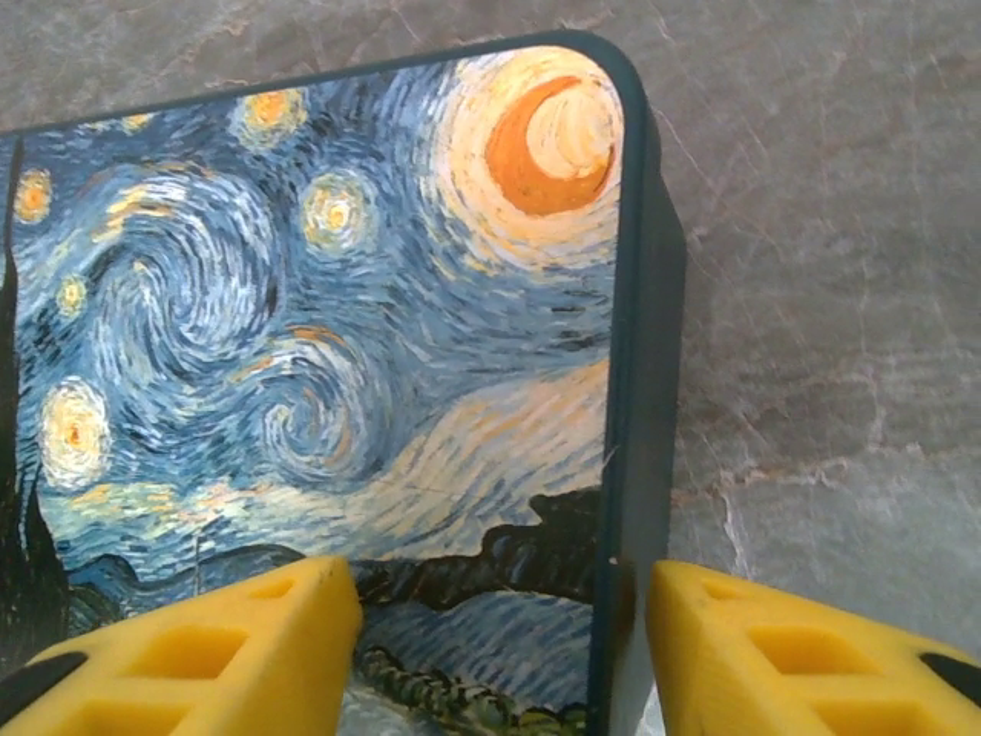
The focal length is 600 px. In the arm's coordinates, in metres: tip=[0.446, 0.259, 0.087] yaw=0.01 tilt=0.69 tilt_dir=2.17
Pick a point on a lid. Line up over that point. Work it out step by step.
Lid: at (337, 307)
Going straight down, the gripper lands at: (499, 588)
Offset right in the picture ≈ -0.024 m
Offset up in the picture ≈ 0.045 m
Picture right, in the arm's axes = (cos(yaw), sin(yaw)) = (cos(0.01), sin(0.01)) = (1.000, 0.010)
Picture up, in the arm's axes = (-sin(yaw), cos(yaw)) = (-0.010, 1.000)
Move = offset right × picture right + offset up × picture up = -0.024 × (1.000, 0.010) + 0.045 × (-0.010, 1.000) = (-0.024, 0.045) m
New position = tip + move = (0.446, 0.259) + (-0.024, 0.045) = (0.422, 0.304) m
Length of the move = √((-0.024)² + 0.045²) = 0.051 m
Lined up already (within 0.02 m)? 0.051 ≥ 0.02, so no
